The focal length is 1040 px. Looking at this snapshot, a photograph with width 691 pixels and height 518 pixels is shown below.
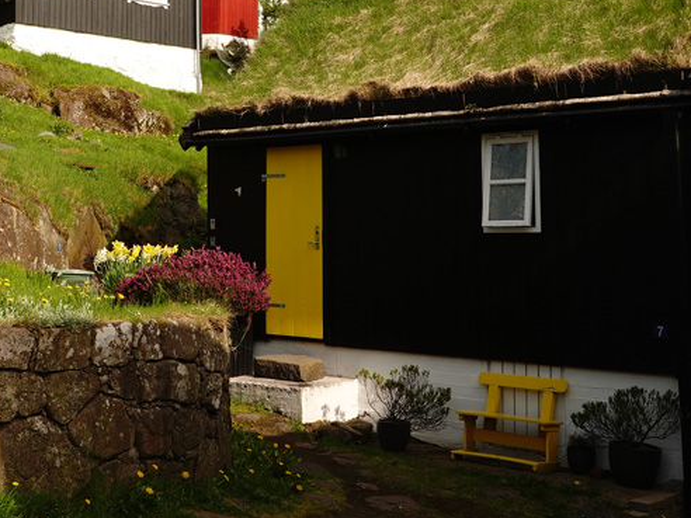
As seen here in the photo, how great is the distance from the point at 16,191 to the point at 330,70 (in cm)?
525

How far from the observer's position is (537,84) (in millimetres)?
12982

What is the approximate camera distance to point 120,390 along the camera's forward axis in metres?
8.95

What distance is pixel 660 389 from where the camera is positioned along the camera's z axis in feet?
41.6

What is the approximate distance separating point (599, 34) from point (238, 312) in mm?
5625

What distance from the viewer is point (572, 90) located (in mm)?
12786

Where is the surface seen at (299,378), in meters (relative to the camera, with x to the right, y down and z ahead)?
(-0.63, 1.54, 14.01)

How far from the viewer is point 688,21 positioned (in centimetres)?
1297

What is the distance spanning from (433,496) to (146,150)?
13.0m

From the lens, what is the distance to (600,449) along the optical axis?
42.3 ft

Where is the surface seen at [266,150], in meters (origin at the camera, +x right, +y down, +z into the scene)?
(-1.17, -1.59, 15.29)

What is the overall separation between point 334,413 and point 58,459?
19.7 ft

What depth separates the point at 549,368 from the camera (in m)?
13.2

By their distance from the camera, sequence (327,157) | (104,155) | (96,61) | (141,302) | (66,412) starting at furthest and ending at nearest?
(96,61) > (104,155) > (327,157) > (141,302) > (66,412)

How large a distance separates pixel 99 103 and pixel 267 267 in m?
12.0

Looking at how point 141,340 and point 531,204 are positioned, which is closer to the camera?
point 141,340

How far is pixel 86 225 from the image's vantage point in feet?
55.7

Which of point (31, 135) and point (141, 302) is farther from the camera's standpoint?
point (31, 135)

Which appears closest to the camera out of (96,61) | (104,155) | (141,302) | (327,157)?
(141,302)

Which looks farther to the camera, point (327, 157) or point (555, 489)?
point (327, 157)

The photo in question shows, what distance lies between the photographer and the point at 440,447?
543 inches

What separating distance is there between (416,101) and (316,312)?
3.22 meters

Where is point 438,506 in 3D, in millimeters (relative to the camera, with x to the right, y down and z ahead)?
(858, 2392, 10895)
